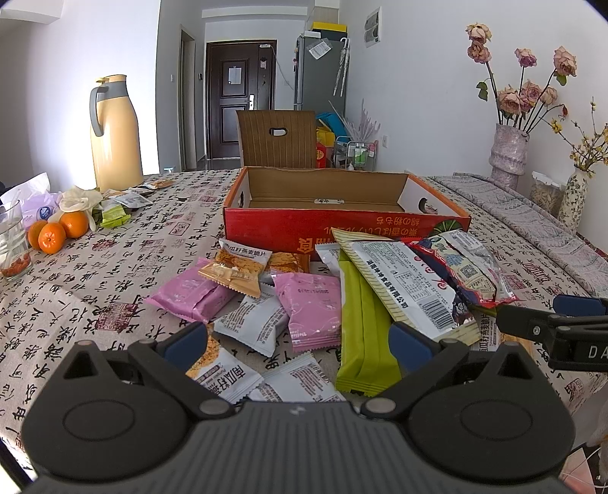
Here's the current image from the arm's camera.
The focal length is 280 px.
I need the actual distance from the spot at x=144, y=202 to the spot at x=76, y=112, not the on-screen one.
About 292 cm apart.
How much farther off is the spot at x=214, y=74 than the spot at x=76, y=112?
Around 187 cm deeper.
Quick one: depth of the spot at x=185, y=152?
It's 350 cm away.
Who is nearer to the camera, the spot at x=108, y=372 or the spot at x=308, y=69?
That's the spot at x=108, y=372.
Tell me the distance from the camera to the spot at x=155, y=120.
Roughly 233 cm from the viewpoint.
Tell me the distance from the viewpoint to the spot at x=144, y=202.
Depth: 51 cm.
